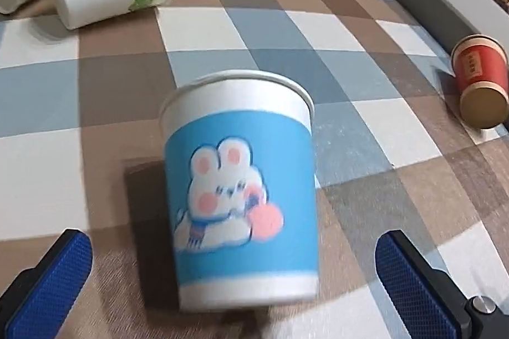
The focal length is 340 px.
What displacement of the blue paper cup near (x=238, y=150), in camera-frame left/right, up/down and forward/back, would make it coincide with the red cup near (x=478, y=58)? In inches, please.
9.5 in right; 3.3 in up; 6.0 in forward
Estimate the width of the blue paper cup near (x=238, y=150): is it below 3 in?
yes
